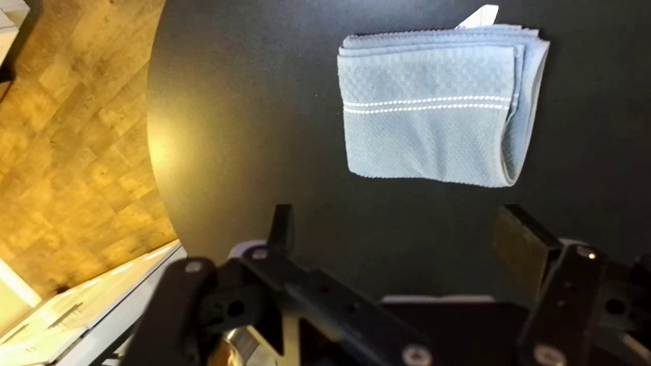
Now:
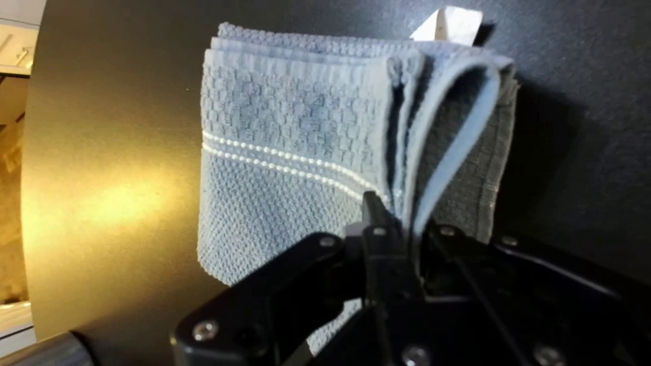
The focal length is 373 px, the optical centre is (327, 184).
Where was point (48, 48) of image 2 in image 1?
[163, 85]
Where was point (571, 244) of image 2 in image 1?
[565, 128]
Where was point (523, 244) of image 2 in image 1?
on the gripper
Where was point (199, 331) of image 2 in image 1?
on the gripper
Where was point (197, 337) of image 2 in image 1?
on the gripper
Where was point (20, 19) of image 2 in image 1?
out of view
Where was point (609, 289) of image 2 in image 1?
on the gripper
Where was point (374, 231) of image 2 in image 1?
on the gripper
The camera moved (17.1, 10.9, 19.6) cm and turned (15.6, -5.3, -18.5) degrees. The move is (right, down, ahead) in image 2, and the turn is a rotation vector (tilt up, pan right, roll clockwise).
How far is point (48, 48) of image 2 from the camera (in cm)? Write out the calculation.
Same point in image 1: (163, 85)
Lens distortion: small
With the camera's turn undone = (163, 85) rotated by (-15.6, 5.3, 18.5) degrees = (230, 151)
Parallax in x = 230 - 48 = 182 px
Pixels from centre = 230 - 327 = -97 px
Depth = (focal length * move right - pixels from centre * move ahead) / parallax = (373 * 17.1 - (-97) * 19.6) / 182 = (6378.3 - (-1901.2)) / 182 = 8279.5 / 182 = 45.5 cm
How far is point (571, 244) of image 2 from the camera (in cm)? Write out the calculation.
Same point in image 1: (565, 128)
Lens distortion: small
With the camera's turn undone = (565, 128) rotated by (-15.6, 5.3, 18.5) degrees = (612, 320)
Parallax in y = 320 - 244 = 76 px
Pixels from centre = 320 - 184 = 136 px
Depth = (focal length * move down - pixels from centre * move ahead) / parallax = (373 * 10.9 - 136 * 19.6) / 76 = (4065.7 - 2665.6) / 76 = 1400.1 / 76 = 18.4 cm
